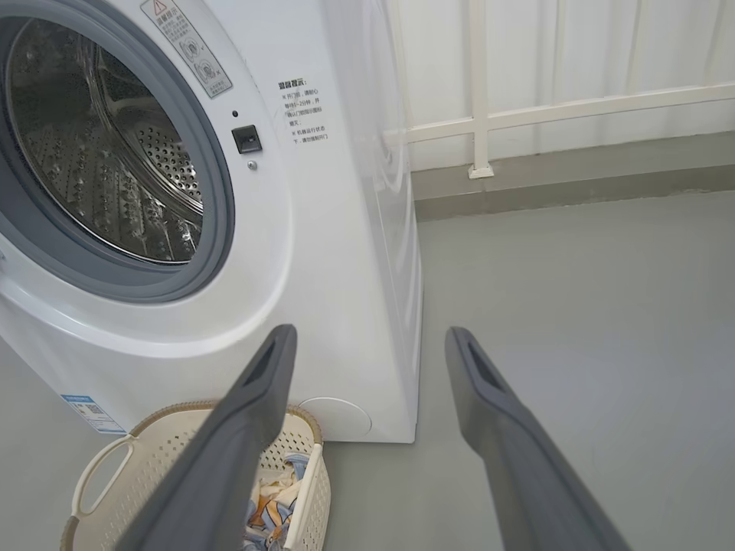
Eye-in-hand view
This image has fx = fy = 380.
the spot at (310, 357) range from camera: 0.450m
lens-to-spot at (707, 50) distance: 0.900m
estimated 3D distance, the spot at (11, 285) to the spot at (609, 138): 1.408m
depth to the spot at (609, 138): 1.117m
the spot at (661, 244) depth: 0.847m
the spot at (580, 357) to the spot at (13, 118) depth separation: 0.218m
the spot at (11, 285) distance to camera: 0.466m
